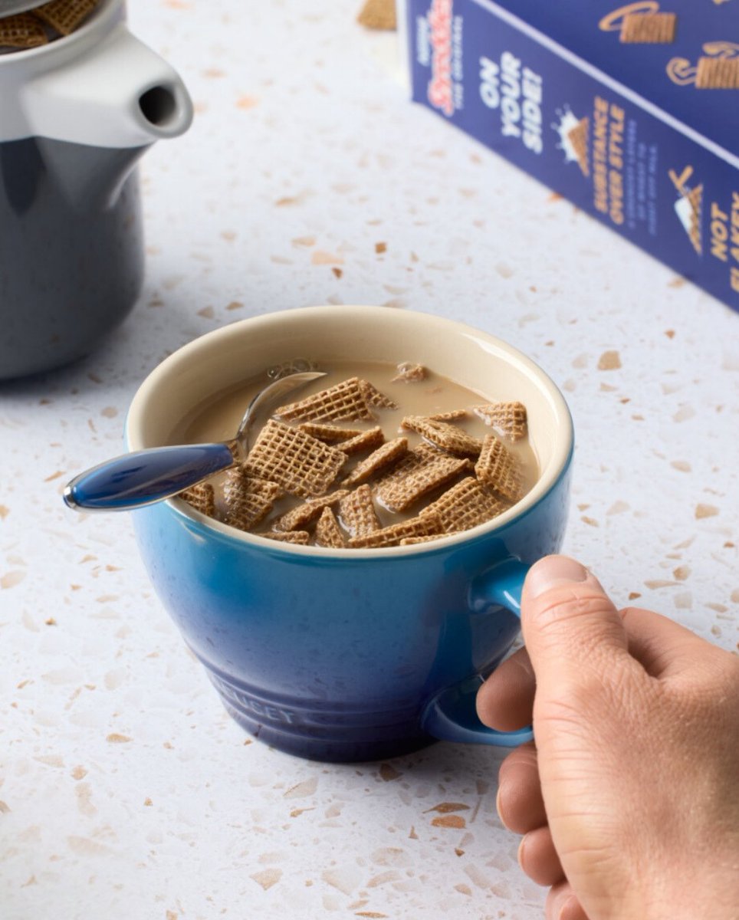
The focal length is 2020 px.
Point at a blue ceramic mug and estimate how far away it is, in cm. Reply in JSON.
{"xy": [352, 604], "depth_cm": 48.6}
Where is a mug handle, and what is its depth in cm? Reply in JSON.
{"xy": [463, 694], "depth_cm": 53.0}
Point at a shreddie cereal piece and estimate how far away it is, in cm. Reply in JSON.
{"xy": [293, 460], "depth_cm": 52.4}
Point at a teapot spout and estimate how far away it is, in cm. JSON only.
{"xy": [109, 96], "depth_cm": 60.7}
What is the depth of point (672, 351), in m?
0.711
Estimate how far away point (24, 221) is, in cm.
63.5
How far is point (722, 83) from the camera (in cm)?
68.4
